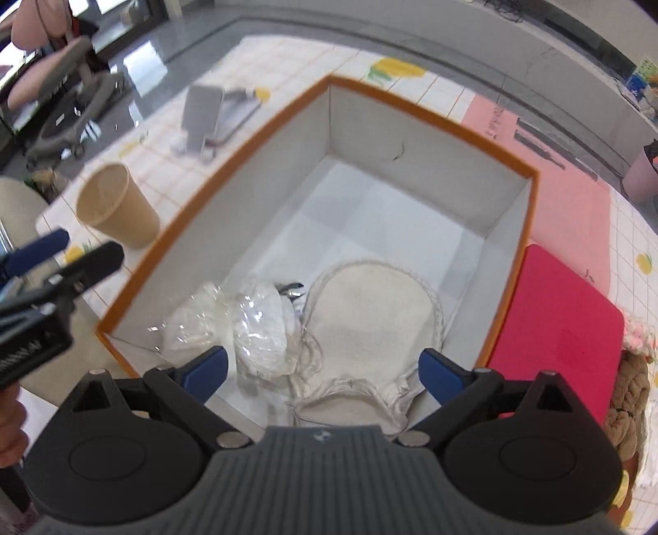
Depth reading at the spot at pixel (x=232, y=261) (centimeters)? Leave out the unit.
Answer: 29.4
what is distance of the spot at pixel (x=492, y=466) to the camera
In centimeters, please. Leave out the unit.
Answer: 4.6
From where the camera stands, is the spot at pixel (x=232, y=302) or the spot at pixel (x=386, y=23) closer?
Answer: spot at pixel (x=232, y=302)
Depth to the spot at pixel (x=537, y=89), please. In centimeters, please. Leave out the unit.
Answer: 102.0
For the spot at pixel (x=428, y=38) and the spot at pixel (x=289, y=222), whose distance to the camera is larger?
Answer: spot at pixel (x=428, y=38)
Give an estimate of the distance between the spot at pixel (x=537, y=89) and the spot at pixel (x=232, y=261). In centimeters, please. Leave out the unit.
Answer: 160.6
